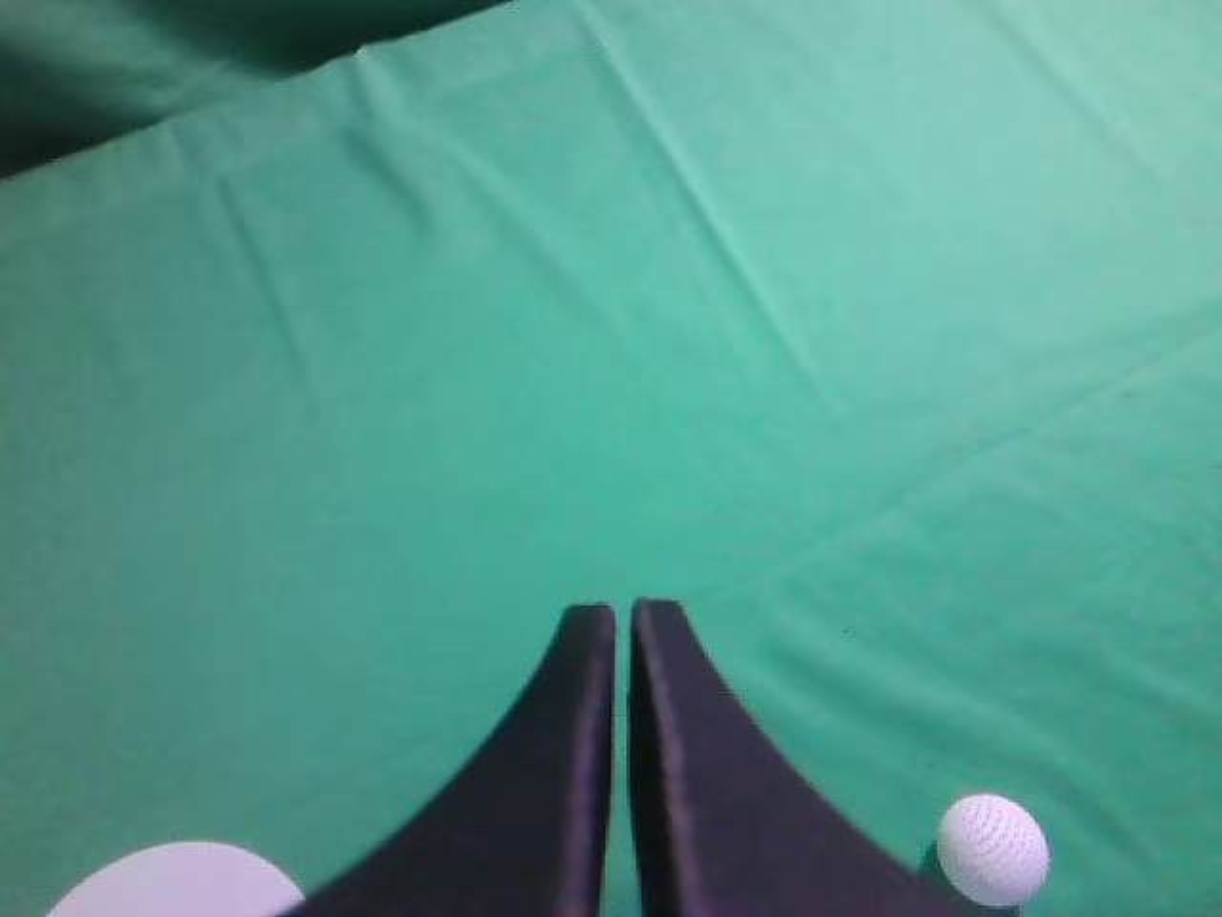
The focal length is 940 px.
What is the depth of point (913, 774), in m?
0.392
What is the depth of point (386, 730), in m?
0.394
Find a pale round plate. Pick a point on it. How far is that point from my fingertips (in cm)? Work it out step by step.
Where the fingertips would meet: pixel (628, 674), depth ~ 12.0 cm
Pale round plate: pixel (193, 877), depth ~ 36.5 cm
Forward = object depth - fingertip depth = 36.5 - 12.0 = 24.5 cm
Right of the fingertips ~ -16.3 cm
Down from the fingertips ~ 14.2 cm
Straight-line distance = sqrt(forward**2 + right**2 + down**2) = sqrt(24.5**2 + (-16.3)**2 + 14.2**2) = 32.7 cm
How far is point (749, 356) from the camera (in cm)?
46.8
